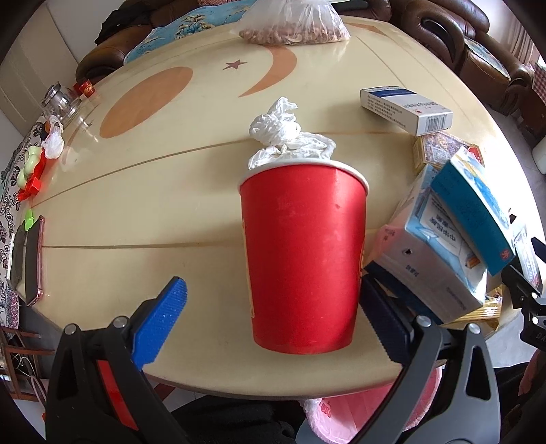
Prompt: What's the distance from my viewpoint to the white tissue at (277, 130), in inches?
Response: 5.8in

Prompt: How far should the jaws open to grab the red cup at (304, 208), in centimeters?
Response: 5.5cm

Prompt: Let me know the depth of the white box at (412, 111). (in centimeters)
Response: 12.9cm

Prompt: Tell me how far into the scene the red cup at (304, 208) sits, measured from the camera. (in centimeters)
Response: 8.6cm

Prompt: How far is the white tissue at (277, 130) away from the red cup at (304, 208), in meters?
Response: 0.089m

